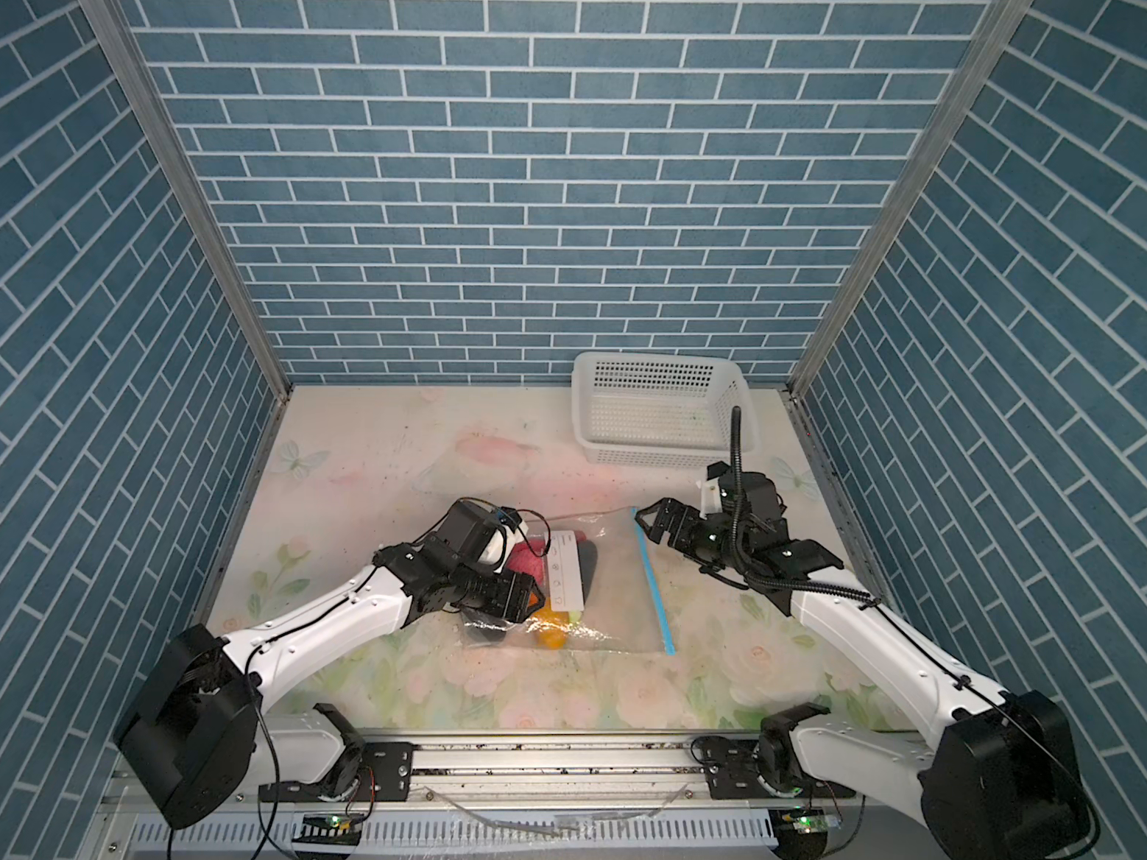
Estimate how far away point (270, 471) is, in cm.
109.0
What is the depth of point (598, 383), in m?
1.190
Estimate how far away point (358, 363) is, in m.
1.226
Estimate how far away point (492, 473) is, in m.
1.081
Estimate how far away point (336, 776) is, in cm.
65.3
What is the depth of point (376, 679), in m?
0.836
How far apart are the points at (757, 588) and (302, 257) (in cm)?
93.6
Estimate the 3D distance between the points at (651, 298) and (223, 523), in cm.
94.8
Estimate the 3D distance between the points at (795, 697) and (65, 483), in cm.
104.9
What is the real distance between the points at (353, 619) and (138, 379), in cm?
55.4
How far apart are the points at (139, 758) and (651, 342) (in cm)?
106.1
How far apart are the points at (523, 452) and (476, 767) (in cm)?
56.4
